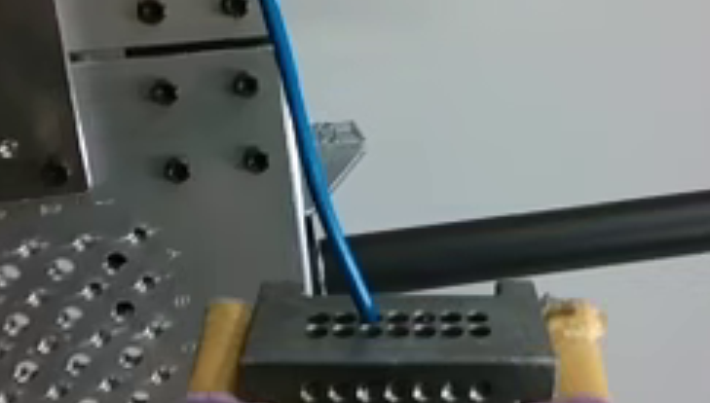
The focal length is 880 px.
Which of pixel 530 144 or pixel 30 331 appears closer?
pixel 30 331

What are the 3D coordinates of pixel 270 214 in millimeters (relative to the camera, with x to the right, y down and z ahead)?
(-34, 5, 349)

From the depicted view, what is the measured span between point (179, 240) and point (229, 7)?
92mm

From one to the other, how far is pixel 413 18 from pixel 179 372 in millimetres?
175

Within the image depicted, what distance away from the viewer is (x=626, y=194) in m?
0.405

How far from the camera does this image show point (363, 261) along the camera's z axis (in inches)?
15.36

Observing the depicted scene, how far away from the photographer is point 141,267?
0.349 m

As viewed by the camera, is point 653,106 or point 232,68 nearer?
point 232,68

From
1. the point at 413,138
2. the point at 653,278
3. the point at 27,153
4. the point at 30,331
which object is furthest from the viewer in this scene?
the point at 653,278

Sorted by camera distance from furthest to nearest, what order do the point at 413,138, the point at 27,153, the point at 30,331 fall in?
the point at 413,138 → the point at 30,331 → the point at 27,153

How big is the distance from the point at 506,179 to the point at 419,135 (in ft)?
0.152

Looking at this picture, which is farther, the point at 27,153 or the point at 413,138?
the point at 413,138

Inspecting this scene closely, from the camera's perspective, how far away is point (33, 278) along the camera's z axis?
34.5cm

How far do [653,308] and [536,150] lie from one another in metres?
0.098

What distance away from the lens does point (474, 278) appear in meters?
0.399

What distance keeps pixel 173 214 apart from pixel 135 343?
56 millimetres

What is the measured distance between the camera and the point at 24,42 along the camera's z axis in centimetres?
31.9

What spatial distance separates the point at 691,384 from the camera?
1.400 ft

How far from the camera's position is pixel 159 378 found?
364 mm

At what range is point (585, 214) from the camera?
0.402 m

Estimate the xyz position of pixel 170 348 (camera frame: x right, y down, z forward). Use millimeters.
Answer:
(-74, 60, 358)

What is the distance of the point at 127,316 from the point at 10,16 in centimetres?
12.2

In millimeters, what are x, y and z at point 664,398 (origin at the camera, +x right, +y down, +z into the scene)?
(152, 97, 427)
